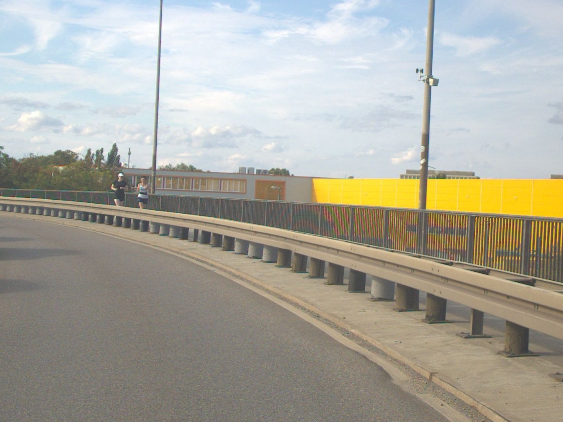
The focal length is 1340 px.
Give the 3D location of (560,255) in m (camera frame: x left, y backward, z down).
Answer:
(-3.75, -18.10, 0.59)

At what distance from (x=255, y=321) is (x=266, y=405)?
18.4 ft

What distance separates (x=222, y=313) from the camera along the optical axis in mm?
15536

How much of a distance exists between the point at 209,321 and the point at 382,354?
10.7ft

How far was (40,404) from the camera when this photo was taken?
29.7 feet

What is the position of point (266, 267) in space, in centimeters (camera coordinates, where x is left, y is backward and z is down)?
(25, -2231, 94)

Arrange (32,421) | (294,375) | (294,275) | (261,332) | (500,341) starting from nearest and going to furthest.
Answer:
(32,421) → (294,375) → (500,341) → (261,332) → (294,275)

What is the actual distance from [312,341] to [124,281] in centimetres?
790

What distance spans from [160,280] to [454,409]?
11710 mm

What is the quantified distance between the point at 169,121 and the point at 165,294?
107 feet

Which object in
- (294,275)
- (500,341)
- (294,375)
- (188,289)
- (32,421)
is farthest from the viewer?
(294,275)

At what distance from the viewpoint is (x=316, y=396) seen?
9.55 metres

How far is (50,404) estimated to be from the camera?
356 inches

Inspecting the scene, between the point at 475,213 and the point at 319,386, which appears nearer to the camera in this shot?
the point at 319,386

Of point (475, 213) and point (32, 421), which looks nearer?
point (32, 421)

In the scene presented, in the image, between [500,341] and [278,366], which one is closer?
[278,366]

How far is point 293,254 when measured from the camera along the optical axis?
22563mm

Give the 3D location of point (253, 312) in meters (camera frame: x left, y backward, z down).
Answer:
(0.32, -15.77, 1.18)

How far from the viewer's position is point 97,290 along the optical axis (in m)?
18.4

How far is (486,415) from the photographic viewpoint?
869 cm

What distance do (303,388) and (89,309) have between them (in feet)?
21.2

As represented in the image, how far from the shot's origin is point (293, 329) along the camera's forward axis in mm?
13727

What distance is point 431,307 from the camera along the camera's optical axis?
15195mm
